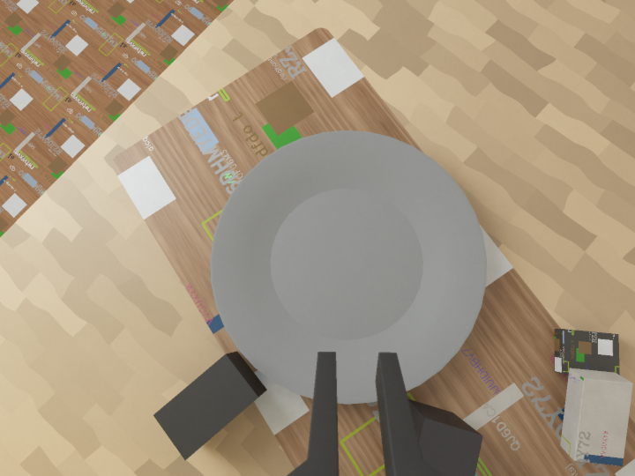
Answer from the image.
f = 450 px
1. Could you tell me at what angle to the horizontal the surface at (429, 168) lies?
22°
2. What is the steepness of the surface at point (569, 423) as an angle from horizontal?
90°
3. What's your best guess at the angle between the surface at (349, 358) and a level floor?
17°
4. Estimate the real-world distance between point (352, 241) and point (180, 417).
23 cm
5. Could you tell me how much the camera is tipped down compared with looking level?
79°
